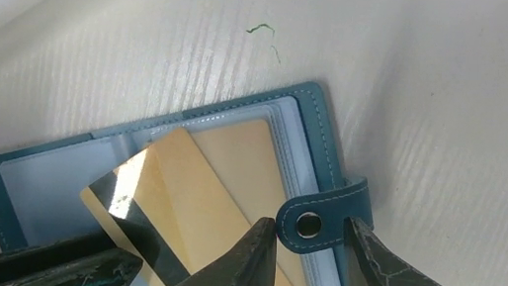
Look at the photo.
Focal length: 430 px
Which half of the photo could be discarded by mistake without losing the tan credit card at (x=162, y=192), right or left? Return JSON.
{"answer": "right"}
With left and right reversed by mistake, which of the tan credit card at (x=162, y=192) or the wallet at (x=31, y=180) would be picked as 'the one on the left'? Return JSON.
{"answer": "the tan credit card"}
